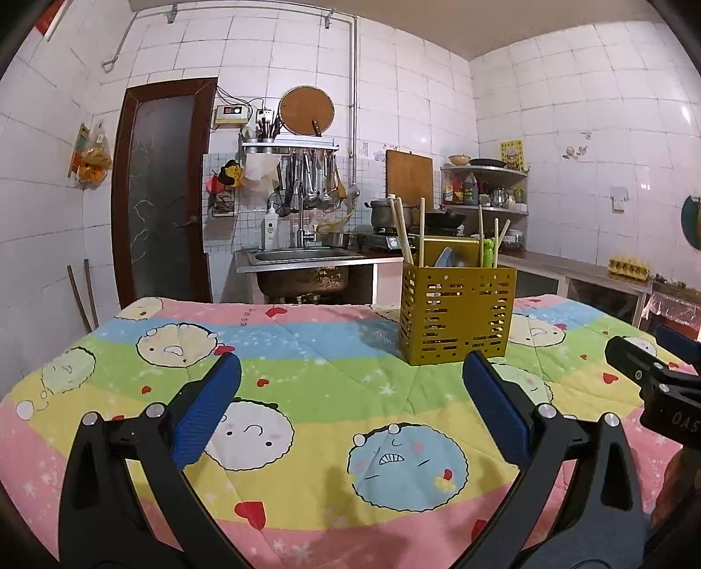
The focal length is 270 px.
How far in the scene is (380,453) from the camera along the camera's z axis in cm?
18.9

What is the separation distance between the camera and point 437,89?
1.87m

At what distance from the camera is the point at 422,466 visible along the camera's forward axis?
17.1 cm

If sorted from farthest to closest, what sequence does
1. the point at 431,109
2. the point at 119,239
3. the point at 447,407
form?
1. the point at 431,109
2. the point at 119,239
3. the point at 447,407

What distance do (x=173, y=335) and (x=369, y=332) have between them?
32.2 centimetres

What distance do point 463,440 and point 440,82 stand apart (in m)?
2.65

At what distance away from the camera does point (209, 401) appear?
0.259ft

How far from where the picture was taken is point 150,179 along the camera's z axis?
47.59 inches

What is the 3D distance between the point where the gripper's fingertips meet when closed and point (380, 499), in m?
0.12

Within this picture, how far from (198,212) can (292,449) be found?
155.0 centimetres

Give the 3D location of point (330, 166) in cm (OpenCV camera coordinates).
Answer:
(-12.9, -70.6, 160.0)

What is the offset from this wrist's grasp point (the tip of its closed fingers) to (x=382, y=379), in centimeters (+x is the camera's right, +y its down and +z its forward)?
(3.7, 8.3, 17.1)

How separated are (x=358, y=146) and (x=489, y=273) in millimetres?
1646

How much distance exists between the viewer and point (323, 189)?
5.242 ft

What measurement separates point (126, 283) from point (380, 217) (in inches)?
63.79

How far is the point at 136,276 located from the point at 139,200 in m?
0.47

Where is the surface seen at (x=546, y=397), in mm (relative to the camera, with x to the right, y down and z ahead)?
(225, 137, 228)

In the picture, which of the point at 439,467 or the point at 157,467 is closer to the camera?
the point at 157,467

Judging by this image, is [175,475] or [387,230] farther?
[387,230]

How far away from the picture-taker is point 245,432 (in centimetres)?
20.3

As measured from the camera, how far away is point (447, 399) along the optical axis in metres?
0.26

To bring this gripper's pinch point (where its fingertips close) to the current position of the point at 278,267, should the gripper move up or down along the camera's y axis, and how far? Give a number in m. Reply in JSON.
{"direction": "up", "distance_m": 0.081}

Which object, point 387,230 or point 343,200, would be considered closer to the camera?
point 387,230

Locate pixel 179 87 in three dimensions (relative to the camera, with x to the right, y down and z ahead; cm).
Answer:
(-106.8, -119.5, 111.5)

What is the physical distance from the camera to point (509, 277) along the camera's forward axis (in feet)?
1.06

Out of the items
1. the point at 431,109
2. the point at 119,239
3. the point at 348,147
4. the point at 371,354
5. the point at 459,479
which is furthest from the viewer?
the point at 431,109

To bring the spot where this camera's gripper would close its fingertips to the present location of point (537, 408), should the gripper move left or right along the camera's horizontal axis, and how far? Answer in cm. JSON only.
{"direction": "right", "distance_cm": 5.9}
